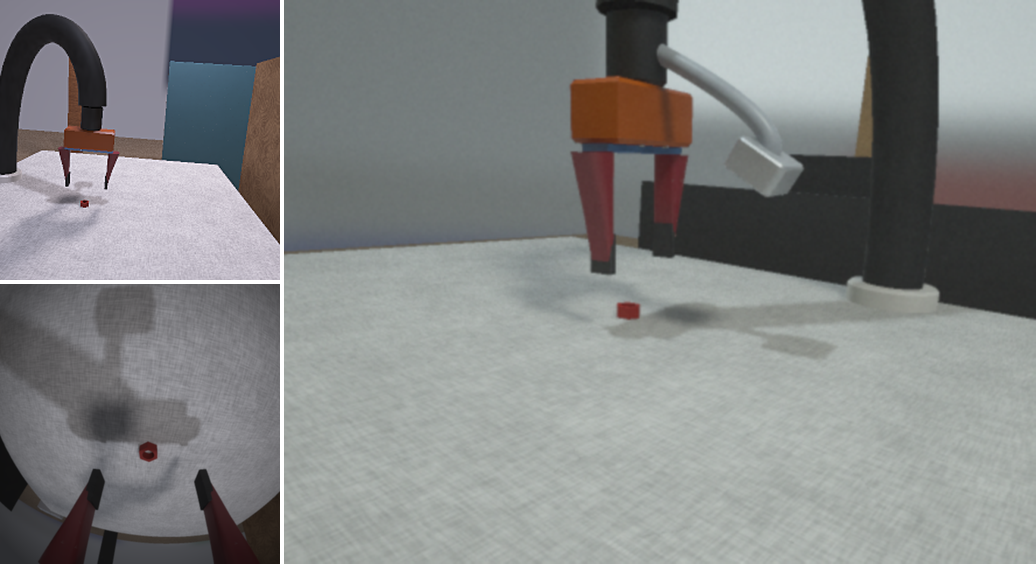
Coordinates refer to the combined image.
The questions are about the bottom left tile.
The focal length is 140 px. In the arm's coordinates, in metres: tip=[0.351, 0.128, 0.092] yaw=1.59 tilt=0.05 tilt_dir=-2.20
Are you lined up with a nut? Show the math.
Nut: at (148, 455)
Where the gripper would land: (151, 450)
Error right in the picture ≈ -0.003 m
Error up in the picture ≈ -0.013 m
Picture right, in the arm's axes = (cos(yaw), sin(yaw)) = (cos(1.59), sin(1.59)) = (-0.019, 1.000)
Picture up, in the arm's axes = (-sin(yaw), cos(yaw)) = (-1.000, -0.019)
Move = error right × picture right + error up × picture up = -0.003 × (-0.019, 1.000) + (-0.013) × (-1.000, -0.019) = (0.013, -0.003) m
Target = tip + move = (0.351, 0.128) + (0.013, -0.003) = (0.364, 0.125) m
Distance to move = √(0.013² + (-0.003)²) = 0.013 m
Lined up (within 0.02 m)? 0.013 < 0.02, so yes
